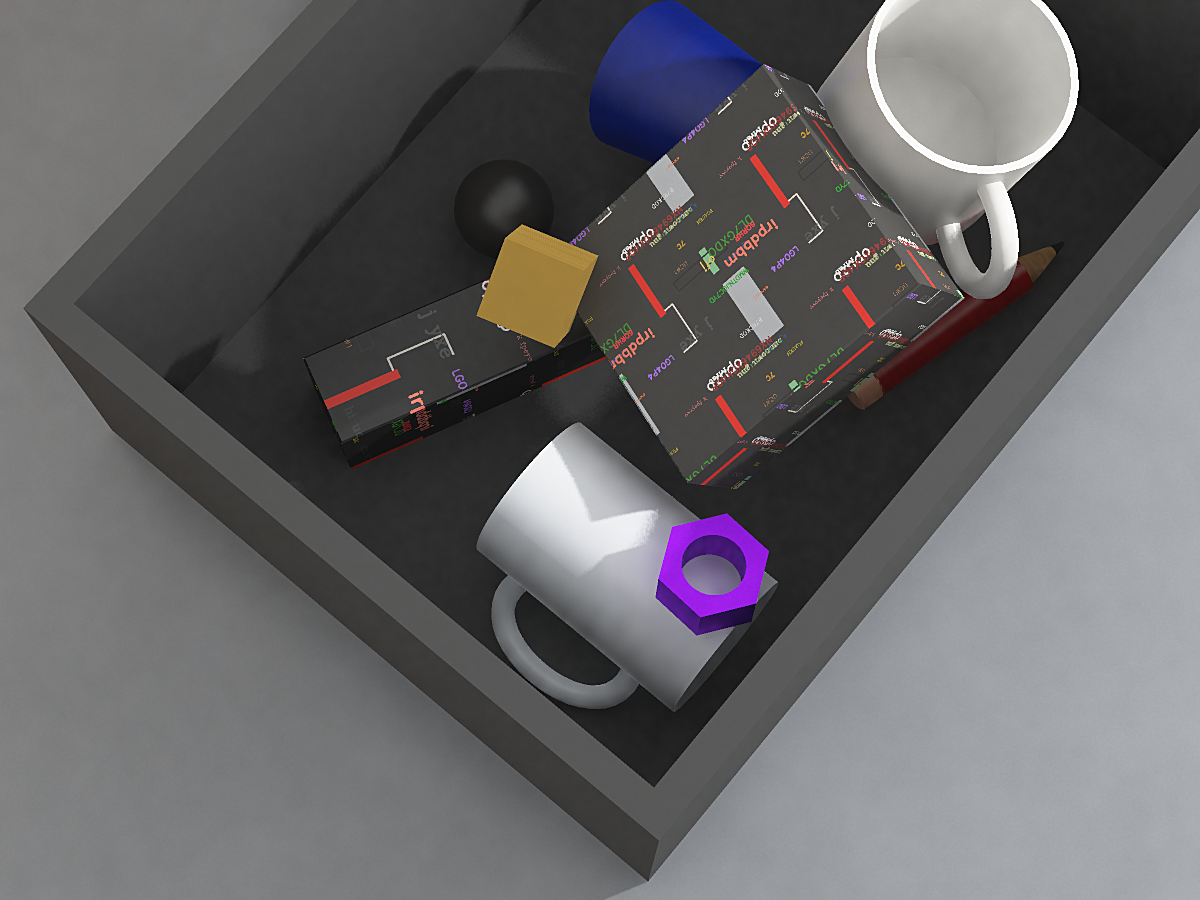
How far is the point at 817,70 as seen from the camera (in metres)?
1.094

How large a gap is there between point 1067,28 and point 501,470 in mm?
306

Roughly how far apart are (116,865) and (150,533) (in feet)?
0.460

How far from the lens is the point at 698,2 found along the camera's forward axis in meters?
1.102

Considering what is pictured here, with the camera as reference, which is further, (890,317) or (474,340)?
(474,340)

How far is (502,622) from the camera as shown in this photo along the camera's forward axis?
101.4 cm

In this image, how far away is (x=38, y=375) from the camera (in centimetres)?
105.9

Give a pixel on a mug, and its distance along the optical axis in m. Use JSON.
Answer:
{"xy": [959, 110], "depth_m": 1.004}

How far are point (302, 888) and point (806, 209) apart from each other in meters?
0.347

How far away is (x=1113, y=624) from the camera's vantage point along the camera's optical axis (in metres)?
1.033

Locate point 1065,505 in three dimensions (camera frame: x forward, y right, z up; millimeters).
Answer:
(1046, 199, -24)

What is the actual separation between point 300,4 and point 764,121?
27.4 cm

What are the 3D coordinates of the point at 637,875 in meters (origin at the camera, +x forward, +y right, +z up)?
(1.006, 0.015, -0.175)

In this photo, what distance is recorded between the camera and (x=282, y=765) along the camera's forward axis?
1017 millimetres

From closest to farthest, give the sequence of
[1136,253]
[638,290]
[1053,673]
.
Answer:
1. [1136,253]
2. [638,290]
3. [1053,673]

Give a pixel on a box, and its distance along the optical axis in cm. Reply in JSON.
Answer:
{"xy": [754, 281], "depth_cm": 92.9}

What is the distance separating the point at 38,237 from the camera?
107.5cm

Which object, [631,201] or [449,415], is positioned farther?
[449,415]

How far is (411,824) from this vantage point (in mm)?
1011
